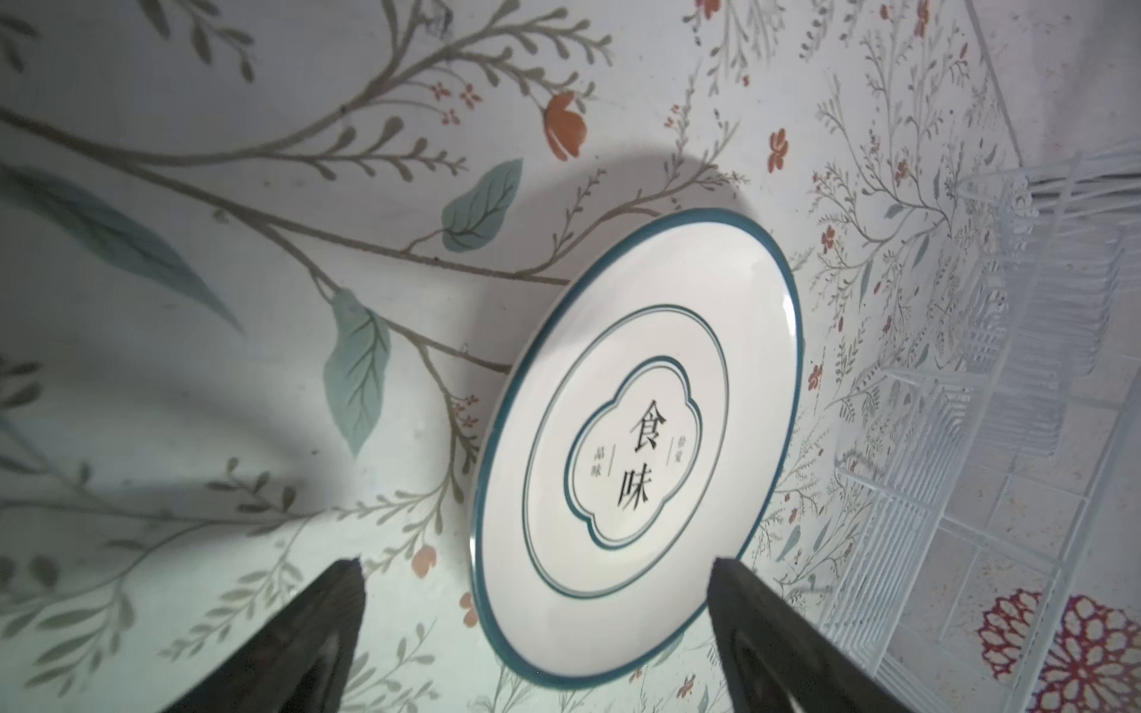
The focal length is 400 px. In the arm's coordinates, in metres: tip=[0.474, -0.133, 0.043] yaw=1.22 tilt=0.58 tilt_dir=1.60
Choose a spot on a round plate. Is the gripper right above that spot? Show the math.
Round plate: pixel (636, 444)
Spot straight below the gripper: (478, 510)
Gap right in the image ≈ 0.078 m
Gap up in the image ≈ -0.007 m (measured parallel to the ground, though from here the point appears above the landing spot)
Image right, in the arm's axes = (cos(yaw), sin(yaw)) = (cos(1.22), sin(1.22)) = (0.344, 0.939)
Image up, in the arm's axes = (-sin(yaw), cos(yaw)) = (-0.939, 0.344)
Move = gap right × image right + gap up × image up = 0.078 × (0.344, 0.939) + (-0.007) × (-0.939, 0.344) = (0.033, 0.071) m
Goal = tip + move = (0.474, -0.133) + (0.033, 0.071) = (0.507, -0.062) m
Distance to move = √(0.033² + 0.071²) = 0.078 m
Lined up (within 0.02 m)? 0.078 ≥ 0.02, so no
